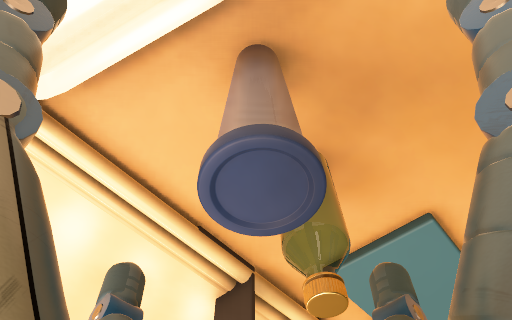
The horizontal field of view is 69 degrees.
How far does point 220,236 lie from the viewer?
0.353m

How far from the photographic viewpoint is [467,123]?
0.940 ft

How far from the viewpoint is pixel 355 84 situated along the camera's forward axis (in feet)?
0.877

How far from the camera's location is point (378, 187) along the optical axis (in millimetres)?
321

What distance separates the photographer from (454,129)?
0.289m

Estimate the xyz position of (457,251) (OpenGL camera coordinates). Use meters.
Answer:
(0.192, -0.087, -0.351)

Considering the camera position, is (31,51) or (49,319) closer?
(49,319)

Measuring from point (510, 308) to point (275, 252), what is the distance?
0.332 metres

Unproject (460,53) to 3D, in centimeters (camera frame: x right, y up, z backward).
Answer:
(14.1, 7.4, -25.5)

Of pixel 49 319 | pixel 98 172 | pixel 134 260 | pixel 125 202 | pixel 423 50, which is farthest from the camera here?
pixel 134 260

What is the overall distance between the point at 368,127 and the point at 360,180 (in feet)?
0.171

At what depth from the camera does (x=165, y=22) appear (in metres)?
0.213

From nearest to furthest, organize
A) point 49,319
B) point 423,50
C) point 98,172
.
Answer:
point 49,319
point 423,50
point 98,172

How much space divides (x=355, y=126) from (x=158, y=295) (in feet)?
0.839

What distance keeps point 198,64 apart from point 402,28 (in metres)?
0.140

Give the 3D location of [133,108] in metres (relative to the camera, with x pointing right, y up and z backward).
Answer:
(-0.092, 0.039, -0.276)

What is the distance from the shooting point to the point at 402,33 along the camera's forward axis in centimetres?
24.7

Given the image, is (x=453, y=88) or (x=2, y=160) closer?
(x=2, y=160)

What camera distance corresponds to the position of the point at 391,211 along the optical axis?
33.7 cm

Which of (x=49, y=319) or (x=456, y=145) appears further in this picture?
(x=456, y=145)

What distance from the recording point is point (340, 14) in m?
0.240

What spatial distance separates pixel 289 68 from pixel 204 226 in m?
0.169

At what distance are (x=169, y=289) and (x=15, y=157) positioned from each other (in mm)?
342
